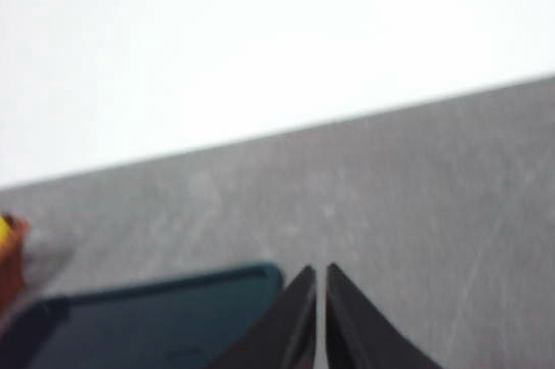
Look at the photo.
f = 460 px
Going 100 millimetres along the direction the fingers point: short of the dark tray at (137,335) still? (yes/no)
Yes
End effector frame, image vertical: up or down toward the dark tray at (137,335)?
Down
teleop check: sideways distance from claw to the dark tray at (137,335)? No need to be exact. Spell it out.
Left: one hundred fifty-three millimetres
